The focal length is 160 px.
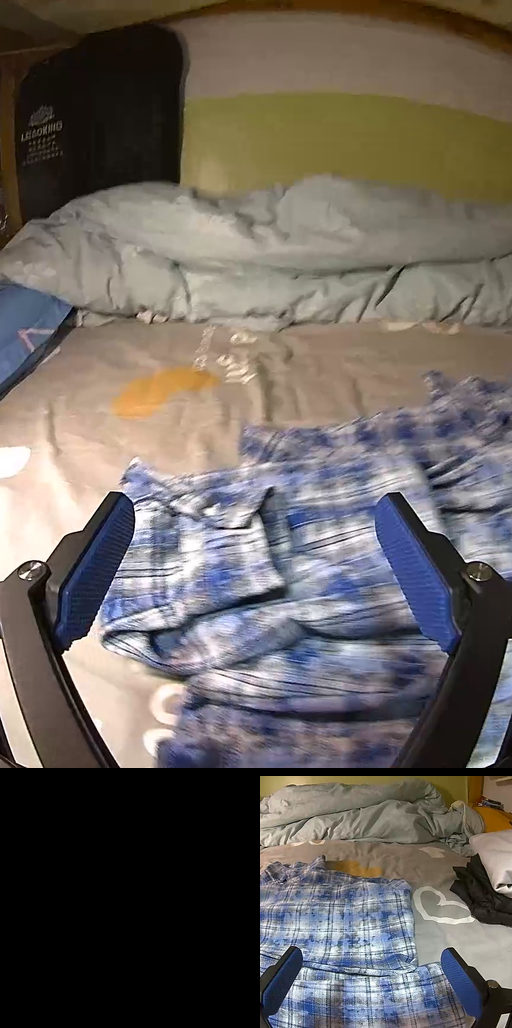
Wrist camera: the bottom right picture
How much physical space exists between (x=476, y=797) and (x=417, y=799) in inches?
20.72

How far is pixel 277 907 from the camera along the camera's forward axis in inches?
9.24

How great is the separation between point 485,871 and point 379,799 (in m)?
0.546

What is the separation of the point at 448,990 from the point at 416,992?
3.3 centimetres

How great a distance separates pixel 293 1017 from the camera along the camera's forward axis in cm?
12.1

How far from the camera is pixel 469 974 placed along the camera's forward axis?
7.6 cm

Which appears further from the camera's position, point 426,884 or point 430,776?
point 430,776

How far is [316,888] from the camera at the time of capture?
0.324 metres

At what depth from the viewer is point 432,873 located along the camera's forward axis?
0.430m

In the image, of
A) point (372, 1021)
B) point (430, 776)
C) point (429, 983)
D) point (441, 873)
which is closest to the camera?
point (372, 1021)

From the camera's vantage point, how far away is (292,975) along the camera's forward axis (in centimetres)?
8.4

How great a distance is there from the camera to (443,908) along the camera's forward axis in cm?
30.6

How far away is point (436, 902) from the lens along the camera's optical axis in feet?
1.044

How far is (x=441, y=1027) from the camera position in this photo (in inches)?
4.57

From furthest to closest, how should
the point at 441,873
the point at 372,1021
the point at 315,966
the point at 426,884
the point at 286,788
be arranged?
the point at 286,788 > the point at 441,873 > the point at 426,884 > the point at 315,966 > the point at 372,1021

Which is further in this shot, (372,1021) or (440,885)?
(440,885)

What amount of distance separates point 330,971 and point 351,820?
1.861 ft

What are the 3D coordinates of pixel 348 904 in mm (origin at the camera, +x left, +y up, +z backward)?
(61, -3, -264)

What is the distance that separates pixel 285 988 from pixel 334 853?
49.4 centimetres

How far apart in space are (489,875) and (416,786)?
0.700 m

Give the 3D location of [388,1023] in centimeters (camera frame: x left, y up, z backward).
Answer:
(-0.6, -12.0, -13.0)

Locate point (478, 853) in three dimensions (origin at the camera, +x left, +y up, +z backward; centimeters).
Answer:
(-21.8, 11.1, -32.8)

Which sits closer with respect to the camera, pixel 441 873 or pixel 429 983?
pixel 429 983
